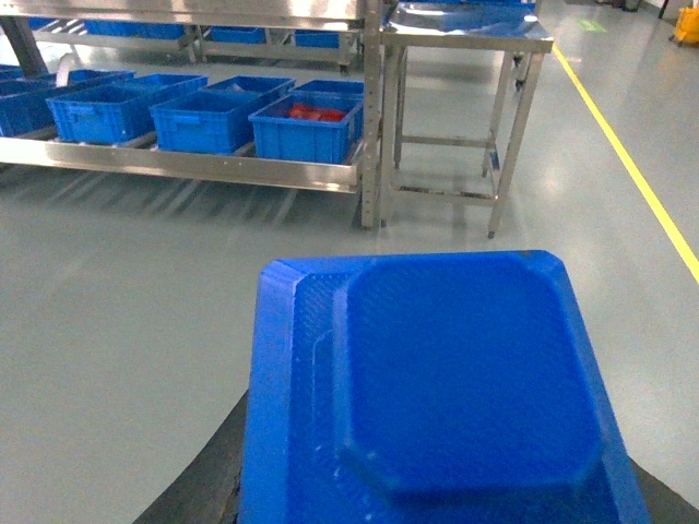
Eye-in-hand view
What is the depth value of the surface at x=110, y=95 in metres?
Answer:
Approximately 2.02 metres.
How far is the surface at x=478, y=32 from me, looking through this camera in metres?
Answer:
Approximately 1.47 metres.
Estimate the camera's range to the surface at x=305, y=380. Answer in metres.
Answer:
Approximately 0.06 metres.
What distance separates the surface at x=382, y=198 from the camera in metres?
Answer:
Approximately 1.88 metres.
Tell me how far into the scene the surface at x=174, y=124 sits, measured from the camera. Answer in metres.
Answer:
Approximately 1.68 metres.
